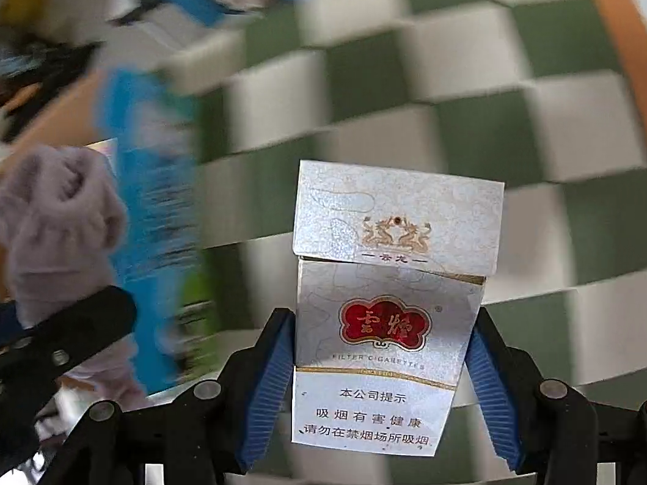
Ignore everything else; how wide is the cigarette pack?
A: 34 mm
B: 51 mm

B: 51 mm

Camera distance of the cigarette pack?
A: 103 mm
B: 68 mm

A: 103 mm

